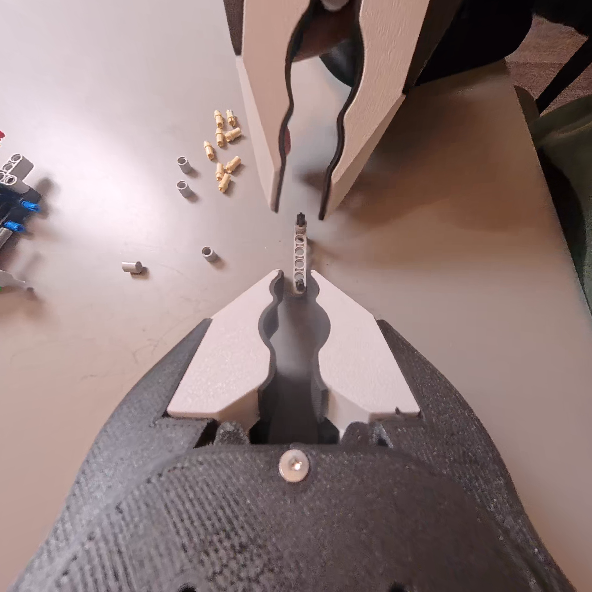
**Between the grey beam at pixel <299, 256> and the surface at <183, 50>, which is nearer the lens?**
That would be the grey beam at pixel <299, 256>.

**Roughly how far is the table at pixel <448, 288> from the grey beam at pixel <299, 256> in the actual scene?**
Best guess: 9.6 cm.

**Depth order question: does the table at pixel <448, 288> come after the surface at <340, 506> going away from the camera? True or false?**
True.

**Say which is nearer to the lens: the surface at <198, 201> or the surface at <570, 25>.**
Should be the surface at <198, 201>.

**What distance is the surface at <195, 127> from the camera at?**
Roughly 18.9 cm.

